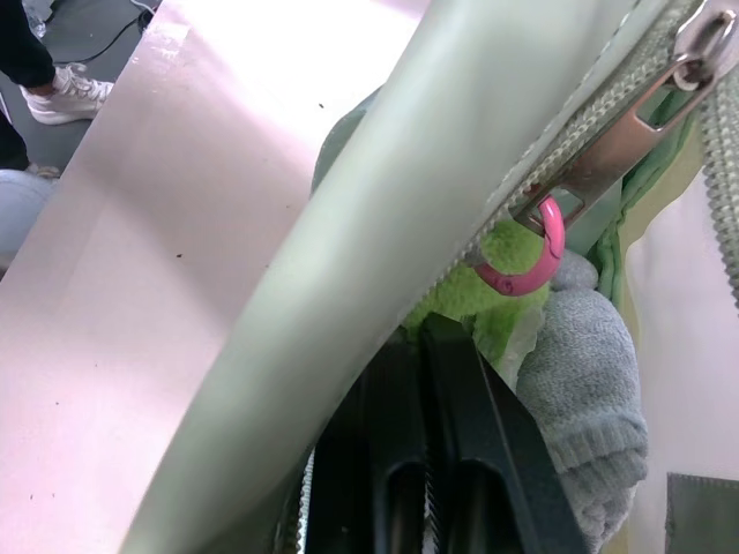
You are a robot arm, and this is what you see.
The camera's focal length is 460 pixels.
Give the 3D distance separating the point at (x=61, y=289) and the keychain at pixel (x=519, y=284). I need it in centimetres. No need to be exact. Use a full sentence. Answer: The point at (x=61, y=289) and the keychain at pixel (x=519, y=284) sit about 20 centimetres from each other.
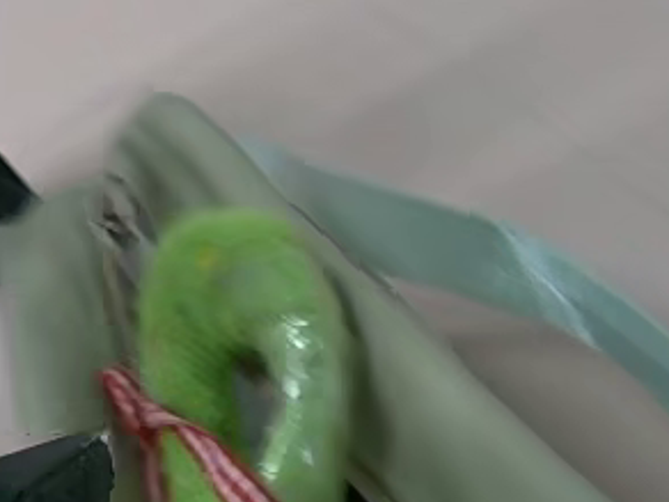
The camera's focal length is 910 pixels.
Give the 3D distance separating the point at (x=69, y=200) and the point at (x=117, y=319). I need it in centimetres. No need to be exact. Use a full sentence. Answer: The point at (x=69, y=200) and the point at (x=117, y=319) sit about 4 centimetres from each other.
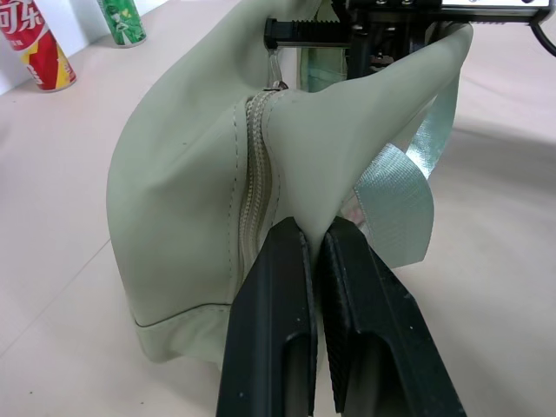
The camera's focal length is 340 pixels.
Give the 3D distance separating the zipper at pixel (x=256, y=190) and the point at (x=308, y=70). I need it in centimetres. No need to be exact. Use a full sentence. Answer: The zipper at pixel (x=256, y=190) and the point at (x=308, y=70) sit about 12 centimetres from each other.
